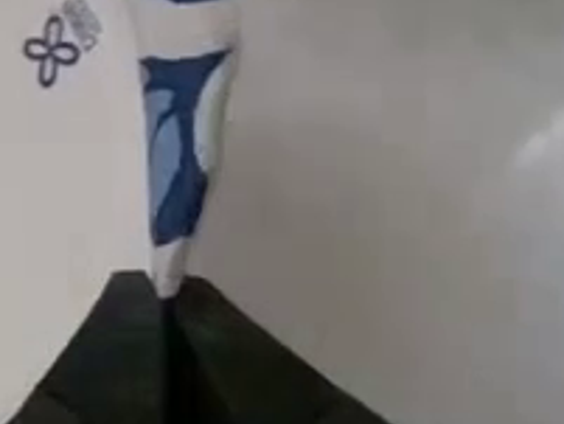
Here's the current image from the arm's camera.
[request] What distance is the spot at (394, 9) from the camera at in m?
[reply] 0.263 metres
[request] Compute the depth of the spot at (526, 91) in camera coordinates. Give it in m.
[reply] 0.247 metres
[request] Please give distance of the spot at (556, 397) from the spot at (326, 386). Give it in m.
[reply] 0.162 metres
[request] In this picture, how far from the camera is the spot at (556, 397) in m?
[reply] 0.228 metres
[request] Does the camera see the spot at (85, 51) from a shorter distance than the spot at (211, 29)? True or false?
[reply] False
